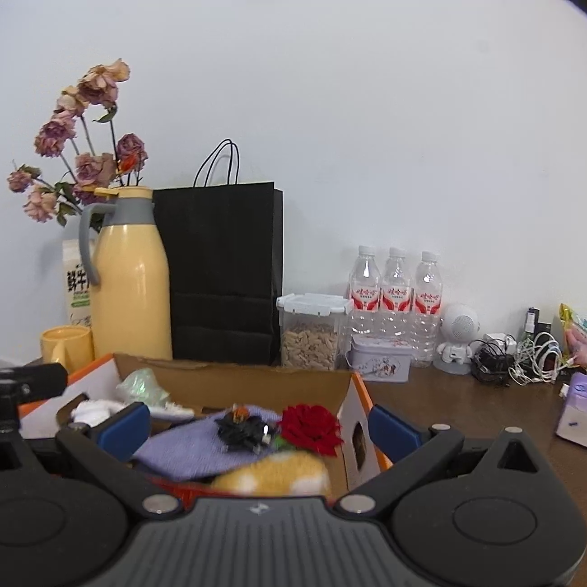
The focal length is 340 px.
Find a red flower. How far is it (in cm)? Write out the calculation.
Pixel: (306, 426)
Edges: (281, 418), (338, 435)
Apparent size = sqrt((338 - 281)^2 + (435 - 418)^2) = 59 px
True size: about 4.9 cm
Depth = focal length * true size / apparent size = 340 * 4.9 / 59 = 28.2 cm
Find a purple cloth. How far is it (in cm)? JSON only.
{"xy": [191, 451], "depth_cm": 25.4}
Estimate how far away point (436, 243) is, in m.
0.601
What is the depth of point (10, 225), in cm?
81.3
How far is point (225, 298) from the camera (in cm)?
60.1
